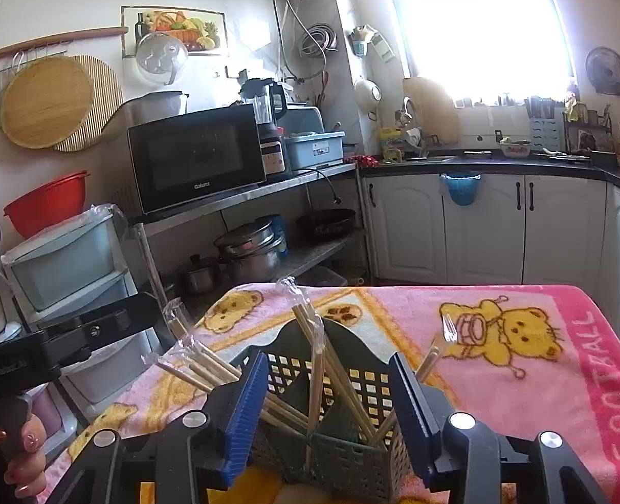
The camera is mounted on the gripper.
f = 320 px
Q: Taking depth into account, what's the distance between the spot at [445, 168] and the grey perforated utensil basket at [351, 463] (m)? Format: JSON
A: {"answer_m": 1.40}
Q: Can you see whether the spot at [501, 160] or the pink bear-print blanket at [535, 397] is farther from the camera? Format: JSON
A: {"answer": "spot at [501, 160]"}
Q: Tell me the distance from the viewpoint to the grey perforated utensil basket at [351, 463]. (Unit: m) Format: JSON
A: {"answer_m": 0.20}
